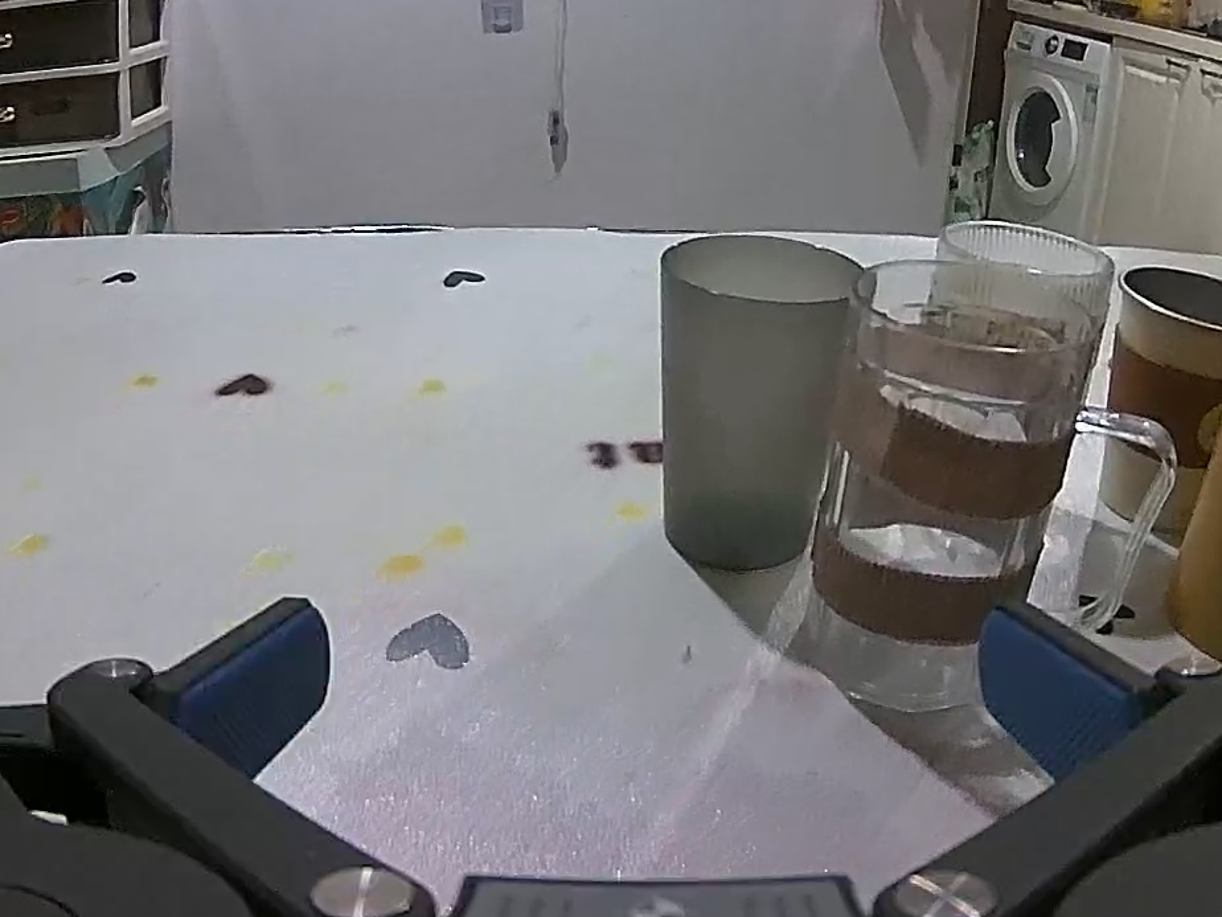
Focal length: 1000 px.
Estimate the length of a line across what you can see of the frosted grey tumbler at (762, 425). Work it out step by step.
Real span ≈ 12.6 cm
Edges: (762, 234), (762, 569)
Span in pixels = 569 - 234 = 335 px
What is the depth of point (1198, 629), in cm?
32.5
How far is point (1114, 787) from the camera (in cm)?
7.3
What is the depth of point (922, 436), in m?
0.263
